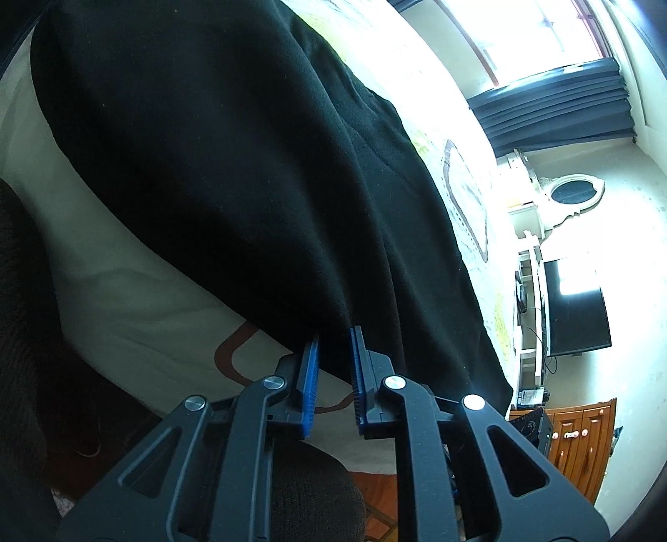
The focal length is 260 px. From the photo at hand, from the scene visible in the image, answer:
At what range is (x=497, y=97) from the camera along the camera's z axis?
6.289 ft

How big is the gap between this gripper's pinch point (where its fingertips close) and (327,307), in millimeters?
25

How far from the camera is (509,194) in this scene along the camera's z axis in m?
2.050

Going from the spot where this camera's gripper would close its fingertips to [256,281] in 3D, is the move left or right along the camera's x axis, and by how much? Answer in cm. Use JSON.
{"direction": "left", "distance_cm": 3.4}

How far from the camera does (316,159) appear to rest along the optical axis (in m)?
0.123

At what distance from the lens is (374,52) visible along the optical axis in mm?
268

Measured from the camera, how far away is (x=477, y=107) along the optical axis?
7.039 feet

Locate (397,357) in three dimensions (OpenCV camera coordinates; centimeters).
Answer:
(3.9, 5.3, 14.6)

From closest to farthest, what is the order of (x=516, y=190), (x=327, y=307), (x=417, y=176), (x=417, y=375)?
1. (x=327, y=307)
2. (x=417, y=375)
3. (x=417, y=176)
4. (x=516, y=190)

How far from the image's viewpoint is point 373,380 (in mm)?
82

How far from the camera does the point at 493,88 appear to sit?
1.945 meters

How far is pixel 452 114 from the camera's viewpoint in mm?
548

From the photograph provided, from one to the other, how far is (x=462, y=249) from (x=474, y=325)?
9.7cm

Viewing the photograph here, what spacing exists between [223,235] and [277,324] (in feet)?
0.161

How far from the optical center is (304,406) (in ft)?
0.231

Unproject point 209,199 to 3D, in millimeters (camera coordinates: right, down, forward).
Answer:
(-49, -28, 92)

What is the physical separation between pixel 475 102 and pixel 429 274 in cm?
309.0

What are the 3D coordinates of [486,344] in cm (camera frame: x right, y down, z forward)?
(21.3, 10.3, 30.0)

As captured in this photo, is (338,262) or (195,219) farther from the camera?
(338,262)

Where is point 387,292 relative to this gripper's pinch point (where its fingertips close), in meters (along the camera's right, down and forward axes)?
(0.031, -0.022, 0.010)

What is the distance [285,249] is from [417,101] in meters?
0.375

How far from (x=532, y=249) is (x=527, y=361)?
989 millimetres

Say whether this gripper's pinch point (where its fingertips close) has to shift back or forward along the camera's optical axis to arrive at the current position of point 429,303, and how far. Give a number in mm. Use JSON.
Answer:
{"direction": "forward", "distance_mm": 66}

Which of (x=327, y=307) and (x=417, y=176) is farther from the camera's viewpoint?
(x=417, y=176)

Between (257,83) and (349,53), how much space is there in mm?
188

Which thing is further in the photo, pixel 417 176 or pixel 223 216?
pixel 417 176

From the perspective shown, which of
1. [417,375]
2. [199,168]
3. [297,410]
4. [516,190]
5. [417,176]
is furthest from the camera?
[516,190]
